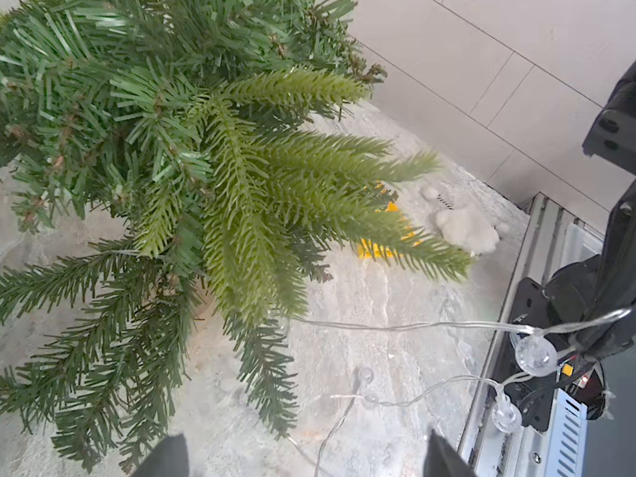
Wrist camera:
> If the image were wrongly displayed as its mirror image, which way would one look from the tree to find the bulb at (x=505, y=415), left or right?
left
> Switching sharp focus from the bulb to the tree, should the focus distance move farther or nearer?
nearer
> Which side of the image, right or left, is farther from the bulb?
left
> To centre the tree in the photo, should the camera be panned right or left?
left
> A time-of-flight sensor at the camera times light round trips. Which gives the longer round trip: the tree or the bulb?
the bulb
> Reading the photo row by row from the top, which of the tree or the bulb would you reach first?
the tree
